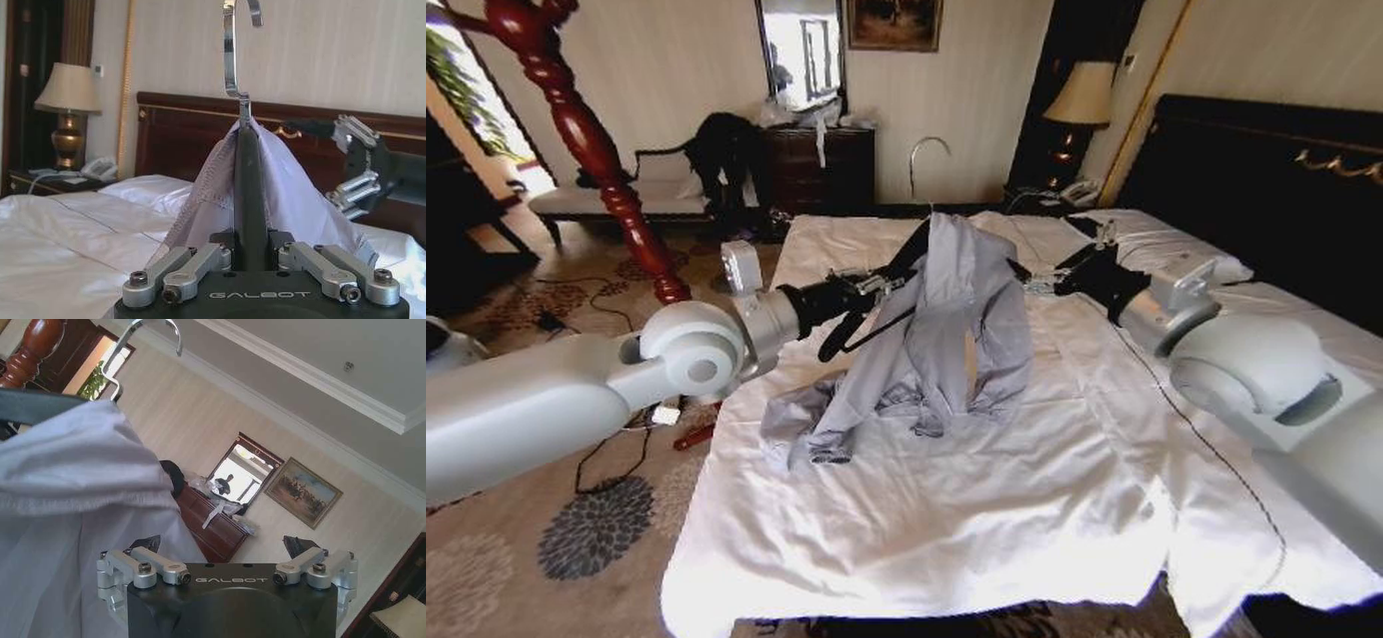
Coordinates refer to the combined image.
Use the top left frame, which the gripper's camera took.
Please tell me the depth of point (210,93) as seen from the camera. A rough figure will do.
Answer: 2.2 meters
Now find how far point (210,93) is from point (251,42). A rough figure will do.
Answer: 0.4 meters
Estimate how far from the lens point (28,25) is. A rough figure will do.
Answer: 3.5 meters
